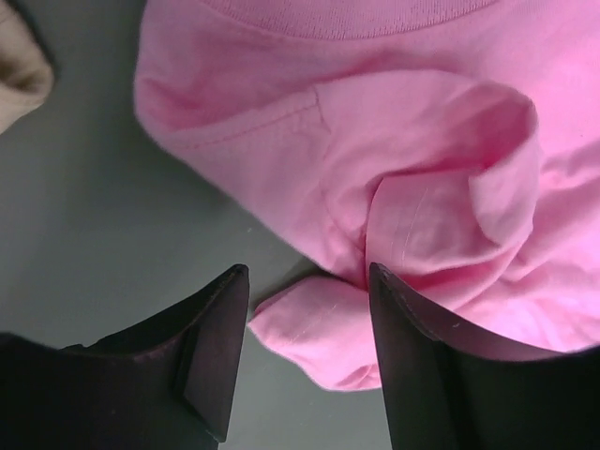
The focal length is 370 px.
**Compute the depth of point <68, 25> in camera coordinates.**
0.118 m

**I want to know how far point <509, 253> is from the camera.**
0.166 m

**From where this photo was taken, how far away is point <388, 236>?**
0.174 m

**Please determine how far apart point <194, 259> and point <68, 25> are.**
0.104 m

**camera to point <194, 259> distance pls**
0.178 m

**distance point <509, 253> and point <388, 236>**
0.055 m

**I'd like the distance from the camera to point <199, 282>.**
0.187 m

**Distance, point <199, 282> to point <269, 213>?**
0.057 m

